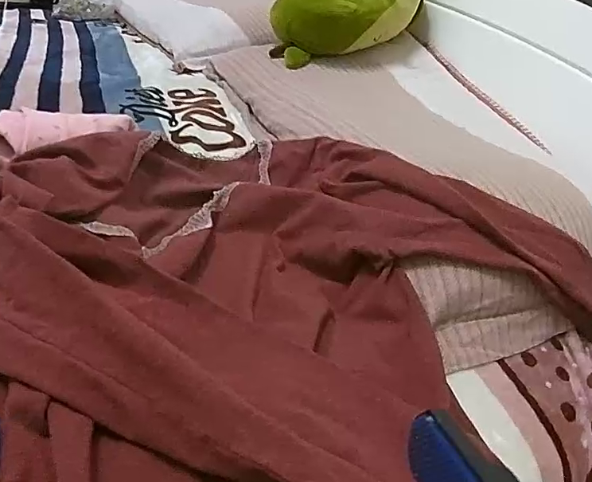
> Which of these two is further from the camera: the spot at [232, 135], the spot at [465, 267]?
The spot at [232, 135] sits farther back.
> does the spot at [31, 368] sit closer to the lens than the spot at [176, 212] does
Yes
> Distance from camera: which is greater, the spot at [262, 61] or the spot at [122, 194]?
It would be the spot at [262, 61].
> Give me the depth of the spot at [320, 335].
That's 330 millimetres.
